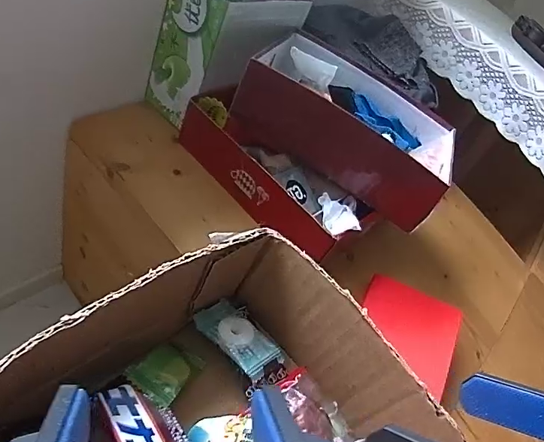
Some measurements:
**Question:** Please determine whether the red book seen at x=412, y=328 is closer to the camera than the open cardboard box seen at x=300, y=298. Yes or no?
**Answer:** no

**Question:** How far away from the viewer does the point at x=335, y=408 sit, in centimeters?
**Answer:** 22.9

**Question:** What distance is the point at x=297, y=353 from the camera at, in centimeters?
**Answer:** 24.0

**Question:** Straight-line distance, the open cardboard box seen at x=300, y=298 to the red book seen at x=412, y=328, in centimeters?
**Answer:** 42.6

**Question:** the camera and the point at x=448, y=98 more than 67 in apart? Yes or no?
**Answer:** no

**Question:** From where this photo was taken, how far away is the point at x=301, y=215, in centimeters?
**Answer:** 59.9

